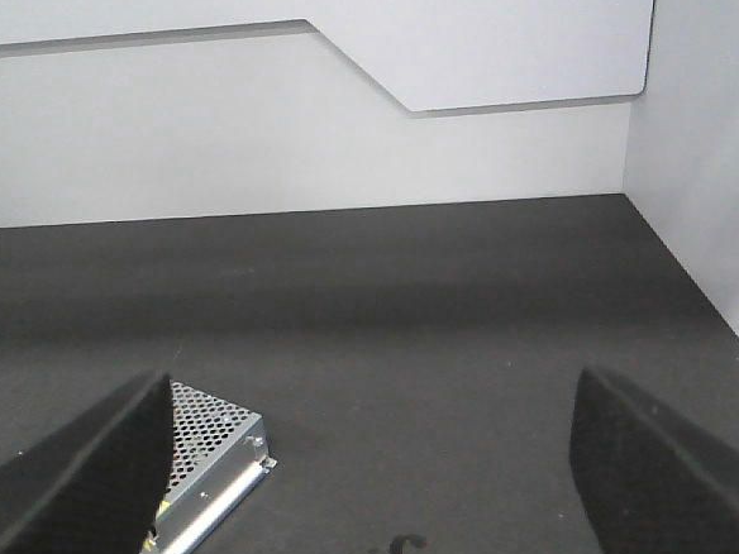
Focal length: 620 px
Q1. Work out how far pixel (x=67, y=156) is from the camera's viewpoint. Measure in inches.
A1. About 31.9 inches.

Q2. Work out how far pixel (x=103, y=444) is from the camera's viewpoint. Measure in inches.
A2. About 3.6 inches.

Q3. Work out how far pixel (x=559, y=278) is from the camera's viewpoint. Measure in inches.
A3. About 24.2 inches.

